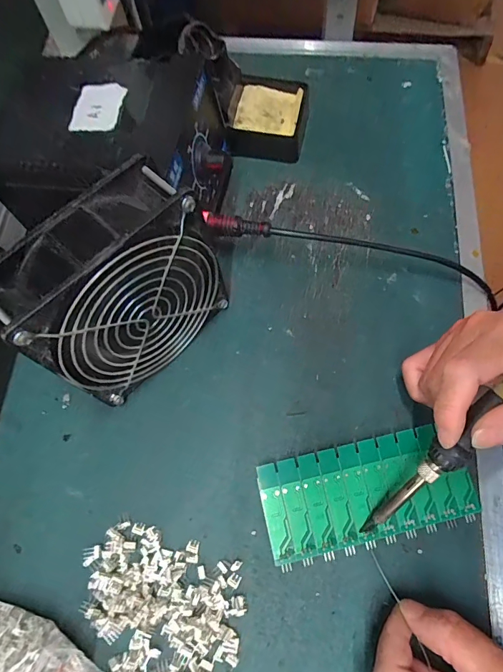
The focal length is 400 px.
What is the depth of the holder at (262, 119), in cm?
36.5
